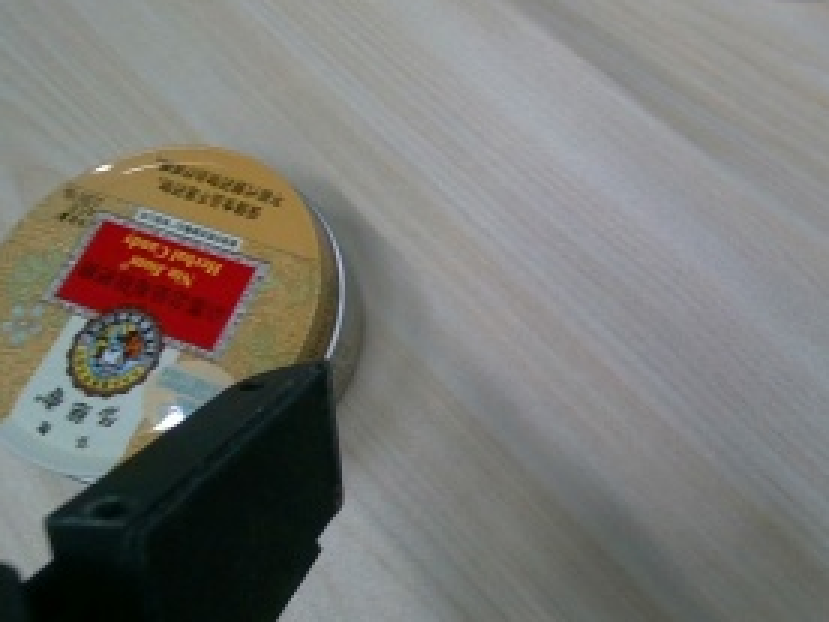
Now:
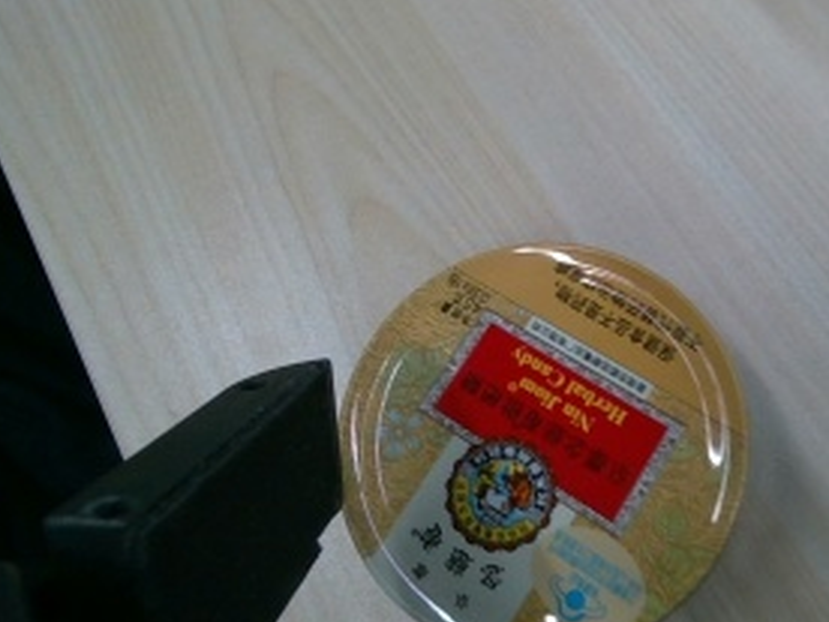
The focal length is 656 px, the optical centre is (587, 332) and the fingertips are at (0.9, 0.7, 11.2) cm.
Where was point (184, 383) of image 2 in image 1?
out of view
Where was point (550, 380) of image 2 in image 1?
[157, 254]
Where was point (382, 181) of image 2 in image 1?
[49, 151]
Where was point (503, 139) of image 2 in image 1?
[157, 97]
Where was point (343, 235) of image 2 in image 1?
[13, 200]
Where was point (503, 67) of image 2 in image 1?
[153, 40]
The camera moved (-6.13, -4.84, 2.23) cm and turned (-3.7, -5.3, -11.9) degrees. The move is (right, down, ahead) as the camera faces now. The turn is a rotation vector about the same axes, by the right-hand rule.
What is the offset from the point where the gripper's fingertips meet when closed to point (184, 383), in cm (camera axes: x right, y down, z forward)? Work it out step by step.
In image 1: out of view, so can't triangulate
Depth ~ 14.0 cm
Right of the camera = (x - centre x) * depth / focal length = (184 - 587) * 14.0 / 656 = -8.6 cm
Down from the camera = (y - centre y) * depth / focal length = (383 - 332) * 14.0 / 656 = 1.1 cm
Offset = (right, down, depth) - fingertips = (-8.6, 1.1, 14.0) - (0.9, 0.7, 11.2) = (-9.5, 0.4, 2.8) cm
Between the fingers? no
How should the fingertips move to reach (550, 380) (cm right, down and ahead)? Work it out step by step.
In image 1: (157, 254)
Lens distortion: small
Corrected for the turn = (157, 254) rotated by (3.7, 5.3, 11.9) degrees = (262, 138)
Shift in x = 262 - 550 = -288 px
Pixels from centre = 262 - 587 = -325 px
Depth = (focal length * move right - pixels from centre * move ahead) / shift = (656 * (-6.13) - (-325) * 2.23) / (-288) = (-4021.28 - (-724.75)) / (-288) = -3296.53 / (-288) = 11.4 cm
Right of the camera = (x - centre x) * depth / focal length = (550 - 587) * 11.4 / 656 = -0.6 cm
Down from the camera = (y - centre y) * depth / focal length = (380 - 332) * 11.4 / 656 = 0.8 cm
Offset = (right, down, depth) - fingertips = (-0.6, 0.8, 11.4) - (0.9, 0.7, 11.2) = (-1.5, 0.1, 0.2) cm
Between the fingers? yes
